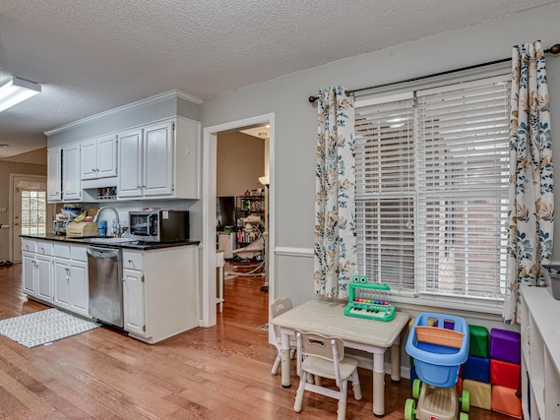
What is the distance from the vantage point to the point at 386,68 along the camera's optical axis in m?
2.56

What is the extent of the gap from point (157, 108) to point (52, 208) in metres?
6.89

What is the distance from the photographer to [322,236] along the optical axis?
2693mm

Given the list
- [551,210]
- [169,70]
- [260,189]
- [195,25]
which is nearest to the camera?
[551,210]

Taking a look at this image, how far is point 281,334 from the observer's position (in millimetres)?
2315

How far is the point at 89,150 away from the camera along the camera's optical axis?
4460 mm

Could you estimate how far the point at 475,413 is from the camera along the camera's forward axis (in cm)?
202

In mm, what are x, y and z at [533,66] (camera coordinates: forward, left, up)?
(1933, -1528, 863)

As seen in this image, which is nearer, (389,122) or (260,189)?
(389,122)

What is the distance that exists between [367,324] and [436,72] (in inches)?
73.4

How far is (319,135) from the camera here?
107 inches

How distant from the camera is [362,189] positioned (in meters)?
2.65

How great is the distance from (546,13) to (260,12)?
70.3 inches

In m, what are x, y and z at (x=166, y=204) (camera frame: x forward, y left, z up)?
(4.01, 1.37, 0.07)

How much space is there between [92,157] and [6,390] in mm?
2881

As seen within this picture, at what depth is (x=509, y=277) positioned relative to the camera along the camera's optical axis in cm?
200

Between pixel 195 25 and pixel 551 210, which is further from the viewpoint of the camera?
pixel 195 25

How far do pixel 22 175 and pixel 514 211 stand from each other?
9978 mm

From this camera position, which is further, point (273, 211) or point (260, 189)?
point (260, 189)

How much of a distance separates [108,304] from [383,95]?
3381 millimetres

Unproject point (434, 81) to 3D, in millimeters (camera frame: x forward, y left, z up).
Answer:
(2350, -1122, 934)

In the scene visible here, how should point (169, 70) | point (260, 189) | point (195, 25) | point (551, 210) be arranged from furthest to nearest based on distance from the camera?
point (260, 189) > point (169, 70) > point (195, 25) > point (551, 210)

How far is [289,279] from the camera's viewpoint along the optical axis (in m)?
3.05
